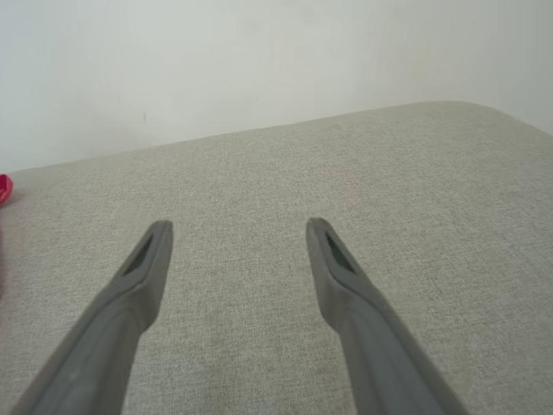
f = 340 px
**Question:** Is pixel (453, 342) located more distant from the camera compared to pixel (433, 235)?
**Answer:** No

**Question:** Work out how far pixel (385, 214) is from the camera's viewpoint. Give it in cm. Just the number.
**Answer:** 24.8

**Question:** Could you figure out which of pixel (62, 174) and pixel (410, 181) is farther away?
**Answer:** pixel (62, 174)

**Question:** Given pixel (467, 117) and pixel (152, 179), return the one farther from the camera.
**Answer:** pixel (467, 117)

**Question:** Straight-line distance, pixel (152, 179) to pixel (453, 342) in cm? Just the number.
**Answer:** 28.0

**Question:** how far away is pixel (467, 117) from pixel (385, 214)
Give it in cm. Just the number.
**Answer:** 23.7

